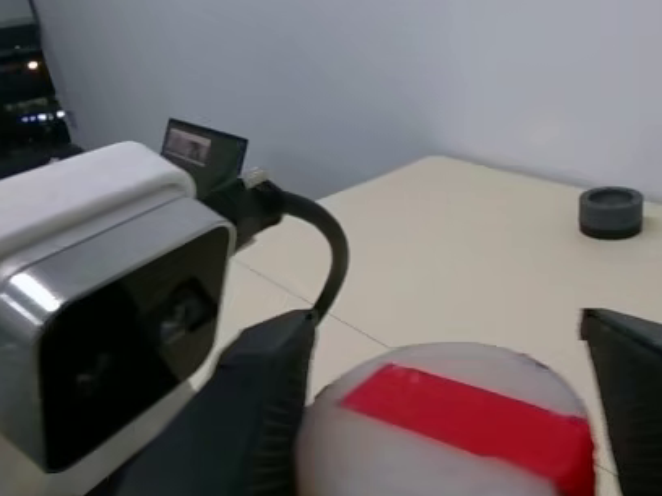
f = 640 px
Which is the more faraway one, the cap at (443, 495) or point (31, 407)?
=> point (31, 407)
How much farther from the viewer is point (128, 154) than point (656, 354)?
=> ~1.7in
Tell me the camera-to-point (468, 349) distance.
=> ~3.6in
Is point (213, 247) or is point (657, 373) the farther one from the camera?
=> point (213, 247)
